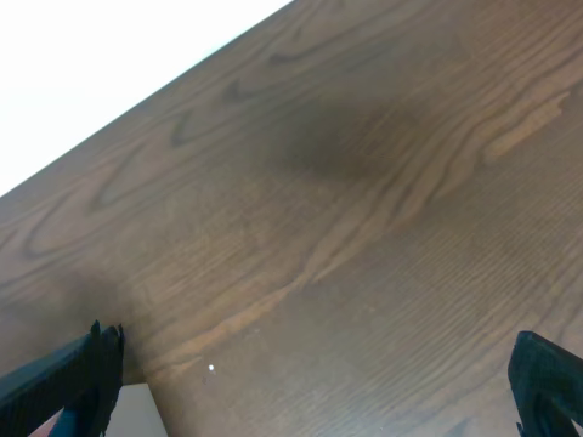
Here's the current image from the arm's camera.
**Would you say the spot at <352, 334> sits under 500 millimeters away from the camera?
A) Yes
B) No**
A)

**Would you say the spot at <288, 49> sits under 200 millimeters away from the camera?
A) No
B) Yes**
A)

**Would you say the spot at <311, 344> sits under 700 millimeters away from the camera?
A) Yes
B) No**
A)

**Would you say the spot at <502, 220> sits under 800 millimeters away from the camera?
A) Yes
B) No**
A)

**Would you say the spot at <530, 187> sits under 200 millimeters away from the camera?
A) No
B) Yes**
A)

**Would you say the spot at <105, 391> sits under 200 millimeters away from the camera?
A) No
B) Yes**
B)

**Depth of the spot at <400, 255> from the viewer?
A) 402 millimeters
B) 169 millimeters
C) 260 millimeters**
A)

